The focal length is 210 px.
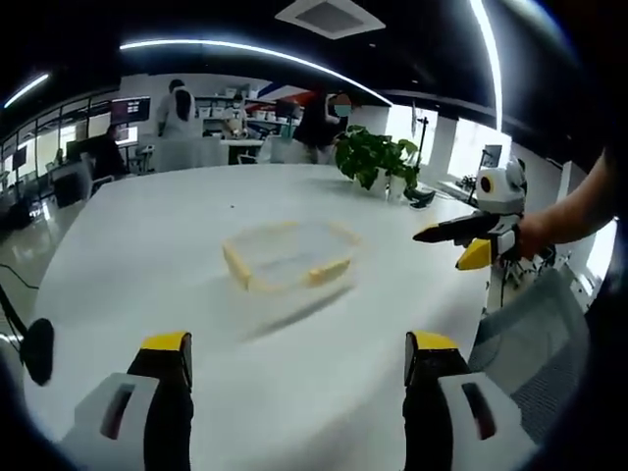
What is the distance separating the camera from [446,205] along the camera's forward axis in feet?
3.52

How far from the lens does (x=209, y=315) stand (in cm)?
22.2

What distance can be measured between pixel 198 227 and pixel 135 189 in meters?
0.49

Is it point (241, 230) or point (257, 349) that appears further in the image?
point (241, 230)

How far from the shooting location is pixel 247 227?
44.2 cm

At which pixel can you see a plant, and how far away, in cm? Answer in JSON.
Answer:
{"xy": [377, 157], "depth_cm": 72.1}

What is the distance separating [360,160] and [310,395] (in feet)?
2.57

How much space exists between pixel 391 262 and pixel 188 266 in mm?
375

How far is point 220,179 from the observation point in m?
0.78

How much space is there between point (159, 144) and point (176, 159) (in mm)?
166

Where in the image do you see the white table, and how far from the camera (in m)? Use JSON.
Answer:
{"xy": [146, 245], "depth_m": 0.312}

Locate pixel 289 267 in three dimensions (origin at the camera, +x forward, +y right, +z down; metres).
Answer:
(0.339, -0.029, 0.049)

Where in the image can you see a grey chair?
(535, 343)

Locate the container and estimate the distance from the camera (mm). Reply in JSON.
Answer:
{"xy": [288, 257], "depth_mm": 363}

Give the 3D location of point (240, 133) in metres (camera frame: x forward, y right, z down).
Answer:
(4.287, -1.572, -2.435)

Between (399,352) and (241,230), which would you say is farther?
(241,230)

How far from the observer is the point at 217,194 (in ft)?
1.98

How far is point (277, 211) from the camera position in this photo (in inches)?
21.28

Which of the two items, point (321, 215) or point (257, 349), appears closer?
point (257, 349)

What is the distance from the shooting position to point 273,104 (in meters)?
4.82

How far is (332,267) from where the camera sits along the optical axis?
23.1 cm
